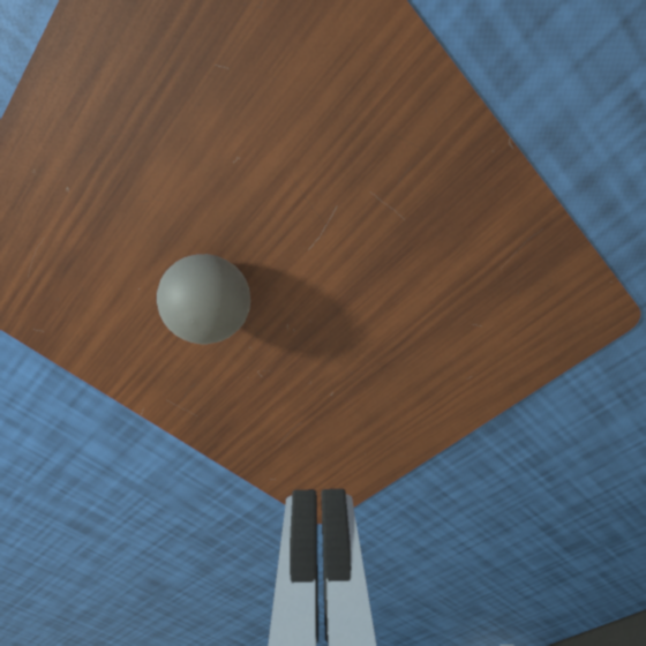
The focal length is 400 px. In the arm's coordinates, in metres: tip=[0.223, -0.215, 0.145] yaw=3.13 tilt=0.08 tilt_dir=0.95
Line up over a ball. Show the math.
Ball: pixel (203, 299)
Going straight down, the gripper lands at: (326, 291)
Gap right in the picture ≈ -0.051 m
Gap up in the picture ≈ 0.014 m, after correcting for the viewing angle (in raw pixels, the point is below the landing spot)
Picture right, in the arm's axes = (cos(yaw), sin(yaw)) = (cos(3.13), sin(3.13)) = (-1.000, 0.012)
Picture up, in the arm's axes = (-sin(yaw), cos(yaw)) = (-0.012, -1.000)
Move = gap right · picture right + gap up · picture up = -0.051 · (-1.000, 0.012) + 0.014 · (-0.012, -1.000) = (0.051, -0.015) m
Target = tip + move = (0.223, -0.215) + (0.051, -0.015) = (0.274, -0.230) m
Distance to move = √(0.051² + (-0.015)²) = 0.053 m
Lined up already (within 0.02 m)? 0.053 ≥ 0.02, so no
